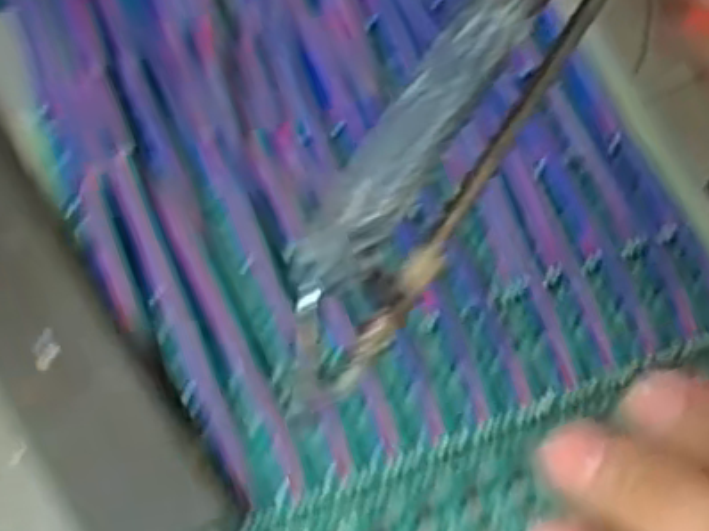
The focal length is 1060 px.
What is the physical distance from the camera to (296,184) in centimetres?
28.0

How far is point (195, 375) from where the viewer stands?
0.26 m

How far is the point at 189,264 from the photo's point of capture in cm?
26.8

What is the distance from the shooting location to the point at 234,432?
0.834 ft

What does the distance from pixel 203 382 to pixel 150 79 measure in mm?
87

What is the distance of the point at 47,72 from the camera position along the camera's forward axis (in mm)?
295

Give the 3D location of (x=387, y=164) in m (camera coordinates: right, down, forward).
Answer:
(0.006, -0.016, 0.175)

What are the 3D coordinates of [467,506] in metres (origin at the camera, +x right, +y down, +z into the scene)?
(0.027, 0.057, 0.246)

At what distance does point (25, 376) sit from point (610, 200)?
6.22 inches

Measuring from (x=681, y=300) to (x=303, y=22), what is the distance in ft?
0.43

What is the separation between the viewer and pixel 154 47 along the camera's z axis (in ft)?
0.96

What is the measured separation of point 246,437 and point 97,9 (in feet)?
0.41

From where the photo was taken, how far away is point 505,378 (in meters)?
0.26

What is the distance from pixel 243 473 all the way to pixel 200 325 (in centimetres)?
3.9

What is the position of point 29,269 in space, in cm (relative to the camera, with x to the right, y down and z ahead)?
(-7.7, 0.1, 26.0)

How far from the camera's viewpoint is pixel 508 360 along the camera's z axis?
0.869ft

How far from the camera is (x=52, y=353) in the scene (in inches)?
9.63
